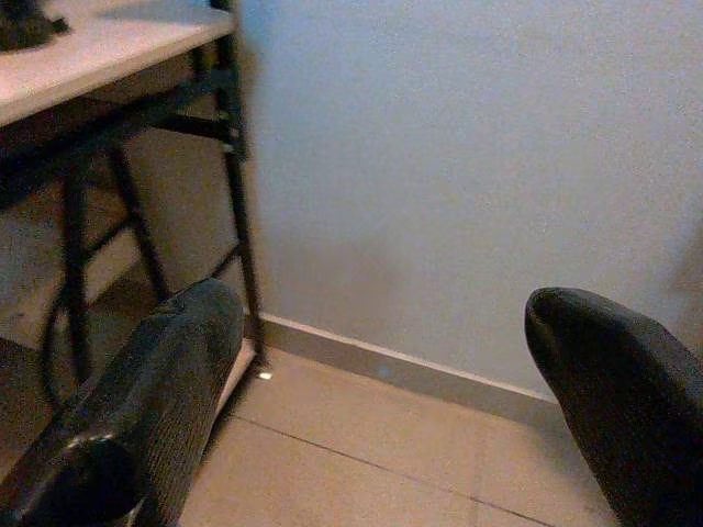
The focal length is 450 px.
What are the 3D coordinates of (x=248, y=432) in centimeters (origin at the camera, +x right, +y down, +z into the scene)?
(-20.3, 33.3, 85.9)

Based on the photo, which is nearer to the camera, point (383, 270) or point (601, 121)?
point (601, 121)

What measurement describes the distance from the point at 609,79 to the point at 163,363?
1.912 feet

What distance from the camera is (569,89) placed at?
1.703ft

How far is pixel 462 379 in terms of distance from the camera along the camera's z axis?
87.4 cm

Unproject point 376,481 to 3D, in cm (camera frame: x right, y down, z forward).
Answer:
(4.1, 39.9, 80.1)

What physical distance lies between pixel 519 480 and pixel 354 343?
0.394m

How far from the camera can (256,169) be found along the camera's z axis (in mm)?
740

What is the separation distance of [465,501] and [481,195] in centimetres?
53.5

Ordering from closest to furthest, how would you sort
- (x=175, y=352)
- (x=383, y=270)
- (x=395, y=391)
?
(x=175, y=352) → (x=383, y=270) → (x=395, y=391)

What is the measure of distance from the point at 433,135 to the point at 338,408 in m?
0.570

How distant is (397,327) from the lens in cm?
86.0

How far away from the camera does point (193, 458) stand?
0.073m

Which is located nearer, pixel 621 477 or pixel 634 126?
pixel 621 477

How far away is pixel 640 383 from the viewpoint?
0.066 metres

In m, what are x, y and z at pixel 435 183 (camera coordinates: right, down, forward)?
(0.120, -0.112, 0.649)

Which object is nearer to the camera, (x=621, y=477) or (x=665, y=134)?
(x=621, y=477)

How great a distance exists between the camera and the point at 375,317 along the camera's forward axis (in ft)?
2.829

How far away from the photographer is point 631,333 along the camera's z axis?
0.236ft

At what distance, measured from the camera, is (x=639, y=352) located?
0.223ft

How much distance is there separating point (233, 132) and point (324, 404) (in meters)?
0.564

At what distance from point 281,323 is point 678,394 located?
3.026ft

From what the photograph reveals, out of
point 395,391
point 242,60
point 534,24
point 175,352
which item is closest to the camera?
point 175,352
